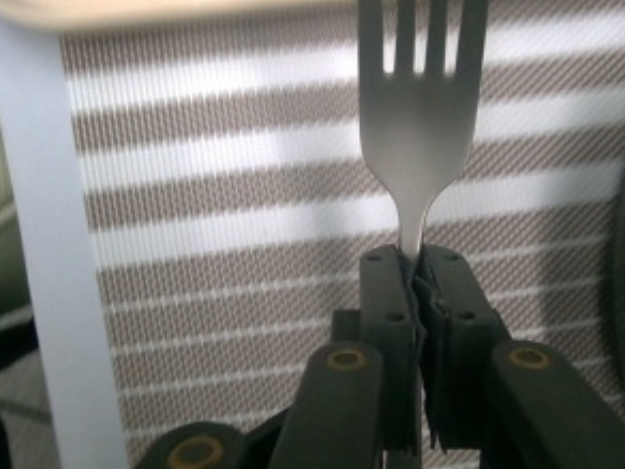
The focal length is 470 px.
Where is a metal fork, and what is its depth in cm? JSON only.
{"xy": [416, 106], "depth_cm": 9.8}
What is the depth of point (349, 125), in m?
0.138
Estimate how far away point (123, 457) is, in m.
0.140
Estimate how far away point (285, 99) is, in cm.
13.6
